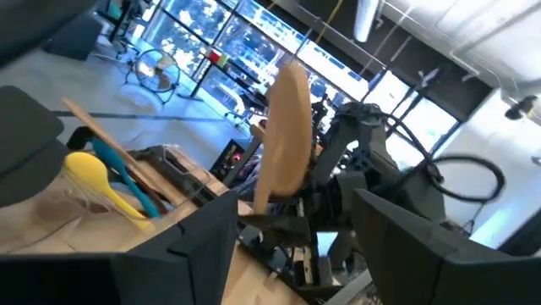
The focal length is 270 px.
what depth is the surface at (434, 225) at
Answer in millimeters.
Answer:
73
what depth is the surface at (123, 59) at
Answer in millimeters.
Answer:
3993
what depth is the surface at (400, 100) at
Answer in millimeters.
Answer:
4351
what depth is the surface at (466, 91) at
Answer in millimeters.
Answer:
4145
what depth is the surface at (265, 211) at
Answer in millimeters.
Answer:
308
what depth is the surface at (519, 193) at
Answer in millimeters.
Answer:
3608
